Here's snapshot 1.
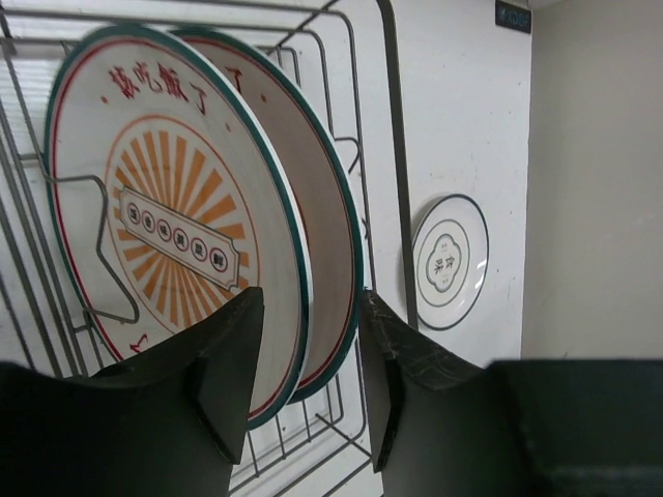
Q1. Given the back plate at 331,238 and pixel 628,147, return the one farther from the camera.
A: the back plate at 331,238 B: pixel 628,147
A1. B

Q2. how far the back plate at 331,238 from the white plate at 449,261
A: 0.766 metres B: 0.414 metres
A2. B

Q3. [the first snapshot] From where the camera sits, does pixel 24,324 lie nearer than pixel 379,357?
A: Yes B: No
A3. B

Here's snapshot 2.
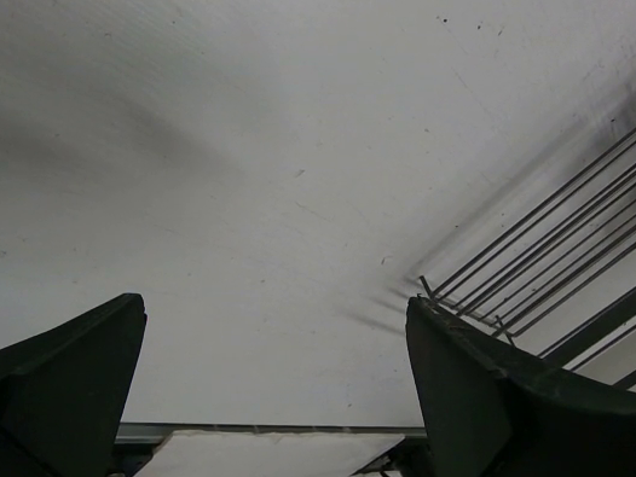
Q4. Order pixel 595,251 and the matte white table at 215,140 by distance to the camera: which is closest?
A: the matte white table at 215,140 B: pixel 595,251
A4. A

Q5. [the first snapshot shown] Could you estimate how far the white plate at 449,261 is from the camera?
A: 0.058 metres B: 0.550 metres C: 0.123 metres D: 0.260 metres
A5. B

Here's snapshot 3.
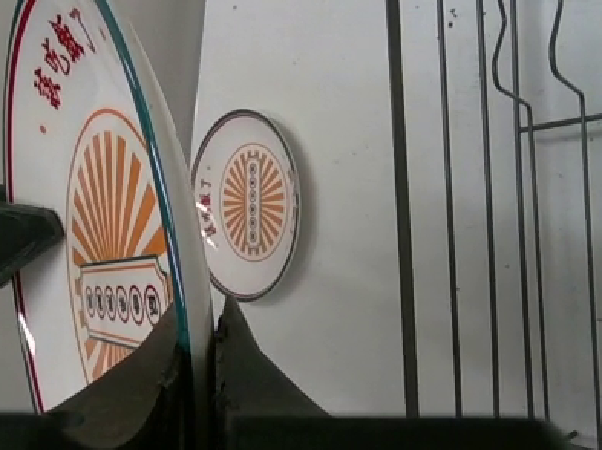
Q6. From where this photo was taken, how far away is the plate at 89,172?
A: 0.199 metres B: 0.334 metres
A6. A

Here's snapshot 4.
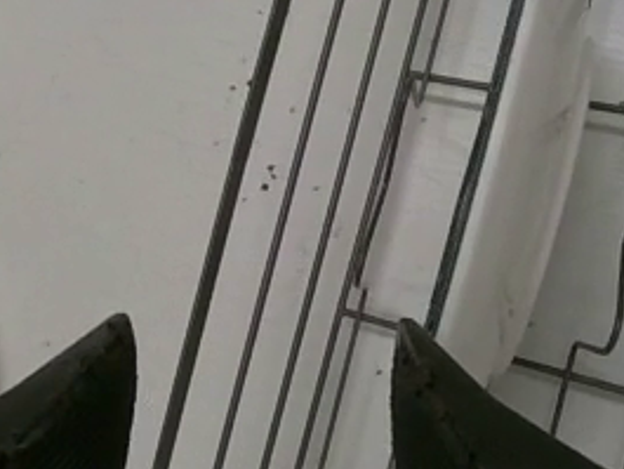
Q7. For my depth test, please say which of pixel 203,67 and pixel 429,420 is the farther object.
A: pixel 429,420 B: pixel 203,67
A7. B

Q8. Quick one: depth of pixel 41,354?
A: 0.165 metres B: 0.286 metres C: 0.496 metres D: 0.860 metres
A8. C

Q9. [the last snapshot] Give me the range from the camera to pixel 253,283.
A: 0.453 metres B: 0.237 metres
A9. A

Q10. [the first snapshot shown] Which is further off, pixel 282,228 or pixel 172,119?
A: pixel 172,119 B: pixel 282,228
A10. A

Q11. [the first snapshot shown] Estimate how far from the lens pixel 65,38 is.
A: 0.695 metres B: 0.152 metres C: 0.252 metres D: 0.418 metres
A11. C

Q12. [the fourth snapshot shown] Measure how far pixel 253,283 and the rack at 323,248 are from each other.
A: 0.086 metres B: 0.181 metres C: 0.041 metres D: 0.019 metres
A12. C

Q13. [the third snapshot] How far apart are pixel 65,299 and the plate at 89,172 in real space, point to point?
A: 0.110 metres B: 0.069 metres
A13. B

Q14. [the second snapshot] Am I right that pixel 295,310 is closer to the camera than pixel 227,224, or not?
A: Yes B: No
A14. B

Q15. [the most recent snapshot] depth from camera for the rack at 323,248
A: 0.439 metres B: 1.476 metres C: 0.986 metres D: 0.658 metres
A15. A

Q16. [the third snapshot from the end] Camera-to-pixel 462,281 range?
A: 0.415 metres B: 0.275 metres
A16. A

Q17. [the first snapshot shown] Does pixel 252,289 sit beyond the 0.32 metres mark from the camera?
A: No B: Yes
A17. A

